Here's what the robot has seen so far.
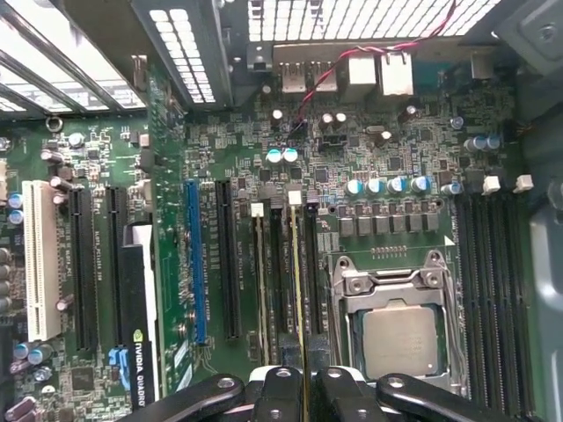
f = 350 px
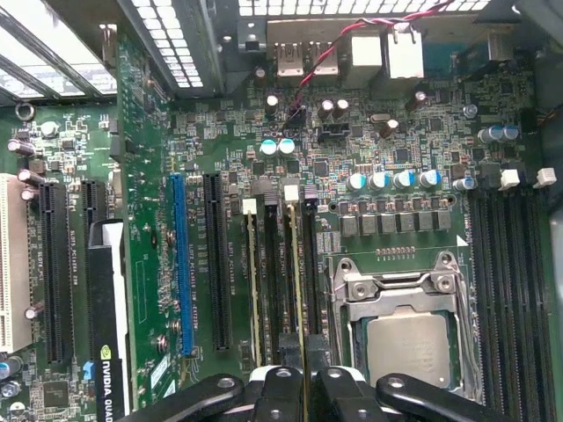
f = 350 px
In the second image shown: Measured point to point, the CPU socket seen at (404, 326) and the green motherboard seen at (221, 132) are 14.2 cm apart.
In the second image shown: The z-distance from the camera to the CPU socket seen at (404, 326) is 18.2 cm.
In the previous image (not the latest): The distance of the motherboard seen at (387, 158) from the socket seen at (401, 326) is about 10.0 cm.
